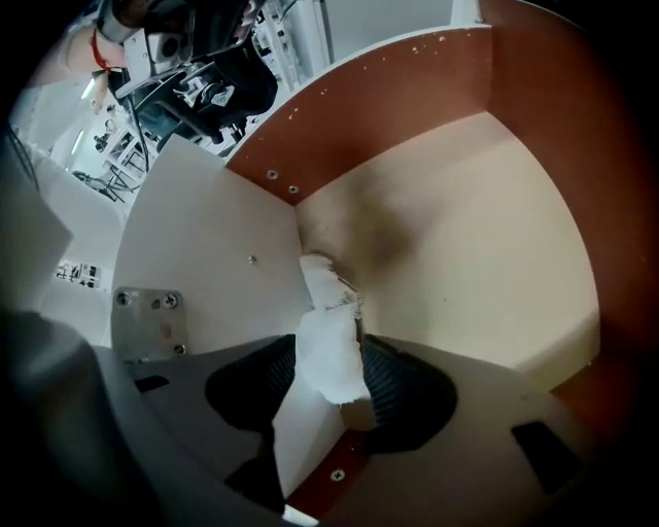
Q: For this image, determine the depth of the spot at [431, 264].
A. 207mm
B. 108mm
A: B
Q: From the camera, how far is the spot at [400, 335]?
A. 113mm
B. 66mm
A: A
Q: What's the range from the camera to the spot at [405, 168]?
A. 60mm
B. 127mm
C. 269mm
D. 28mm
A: B
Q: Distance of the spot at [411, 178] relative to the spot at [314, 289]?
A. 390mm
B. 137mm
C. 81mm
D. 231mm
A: B
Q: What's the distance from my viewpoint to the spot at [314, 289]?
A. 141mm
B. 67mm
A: A
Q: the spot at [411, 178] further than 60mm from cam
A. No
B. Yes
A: B
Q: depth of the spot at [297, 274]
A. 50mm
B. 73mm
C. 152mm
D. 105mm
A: C
